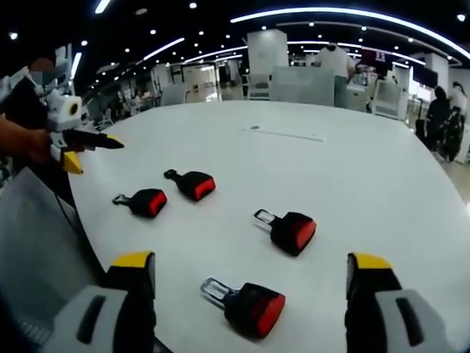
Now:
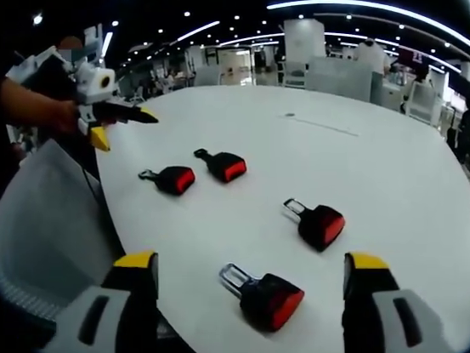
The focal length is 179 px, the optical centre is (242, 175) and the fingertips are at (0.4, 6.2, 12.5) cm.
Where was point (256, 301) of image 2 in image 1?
[239, 310]
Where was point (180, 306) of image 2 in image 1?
[169, 322]
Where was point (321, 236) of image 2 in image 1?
[294, 242]
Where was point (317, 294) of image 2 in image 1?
[297, 297]
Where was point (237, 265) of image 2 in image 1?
[216, 279]
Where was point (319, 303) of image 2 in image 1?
[302, 305]
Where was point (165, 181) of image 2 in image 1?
[138, 205]
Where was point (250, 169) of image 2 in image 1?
[218, 186]
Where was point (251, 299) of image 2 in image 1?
[235, 309]
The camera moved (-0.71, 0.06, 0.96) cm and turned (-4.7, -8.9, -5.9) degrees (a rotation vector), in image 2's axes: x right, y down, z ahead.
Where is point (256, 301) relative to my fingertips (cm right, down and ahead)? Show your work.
Match in image 1: (239, 310)
Lens distortion: too large to triangulate
Estimated depth ≈ 13.3 cm
Right of the camera ≈ 1.3 cm
Down from the camera ≈ 11.4 cm
Offset = (right, down, depth) - fingertips = (1.3, 11.4, 13.3) - (0.4, 6.2, 12.5) = (0.9, 5.2, 0.8) cm
Between the fingers? no
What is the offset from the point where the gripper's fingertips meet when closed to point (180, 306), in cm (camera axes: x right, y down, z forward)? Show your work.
Match in image 1: (169, 322)
Lens distortion: too large to triangulate
Estimated depth ≈ 14.9 cm
Right of the camera ≈ -6.8 cm
Down from the camera ≈ 14.4 cm
Offset = (right, down, depth) - fingertips = (-6.8, 14.4, 14.9) - (0.4, 6.2, 12.5) = (-7.2, 8.2, 2.4) cm
Between the fingers? no
